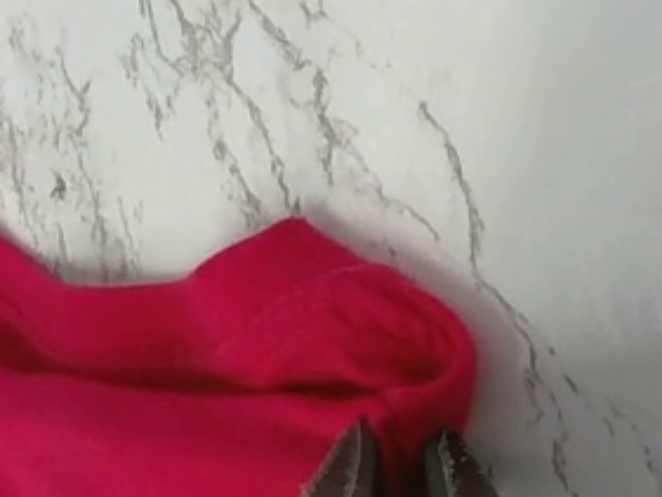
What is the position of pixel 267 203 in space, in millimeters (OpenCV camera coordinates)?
(-11, -8, 172)

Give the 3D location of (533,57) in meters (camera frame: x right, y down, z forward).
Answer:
(0.029, -0.027, 0.130)

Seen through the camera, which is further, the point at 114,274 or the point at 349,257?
the point at 114,274

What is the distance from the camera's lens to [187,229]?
0.622 ft

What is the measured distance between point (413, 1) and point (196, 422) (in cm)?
8.8

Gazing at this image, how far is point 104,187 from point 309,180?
0.063 meters

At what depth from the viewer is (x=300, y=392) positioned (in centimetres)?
16.6

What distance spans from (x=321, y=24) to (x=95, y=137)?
0.235 feet

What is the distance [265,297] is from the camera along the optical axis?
0.549 feet

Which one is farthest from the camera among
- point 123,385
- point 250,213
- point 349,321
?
point 123,385

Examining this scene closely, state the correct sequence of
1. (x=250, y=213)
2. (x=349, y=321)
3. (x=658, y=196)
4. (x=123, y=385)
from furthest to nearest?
(x=123, y=385)
(x=250, y=213)
(x=349, y=321)
(x=658, y=196)

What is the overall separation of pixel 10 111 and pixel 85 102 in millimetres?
32

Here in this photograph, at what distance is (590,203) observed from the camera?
126mm

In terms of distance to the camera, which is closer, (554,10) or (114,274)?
(554,10)

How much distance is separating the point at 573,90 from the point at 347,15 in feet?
0.142

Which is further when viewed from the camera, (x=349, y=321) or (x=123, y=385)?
(x=123, y=385)

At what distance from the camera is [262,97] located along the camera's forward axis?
0.169 m

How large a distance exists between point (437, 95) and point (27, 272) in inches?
4.96

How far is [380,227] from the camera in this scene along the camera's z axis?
15.4 cm

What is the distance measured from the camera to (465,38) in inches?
5.42

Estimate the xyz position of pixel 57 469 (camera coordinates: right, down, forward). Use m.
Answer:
(-0.059, 0.048, 0.202)

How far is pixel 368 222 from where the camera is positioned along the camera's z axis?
155 millimetres

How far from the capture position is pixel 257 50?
0.168m
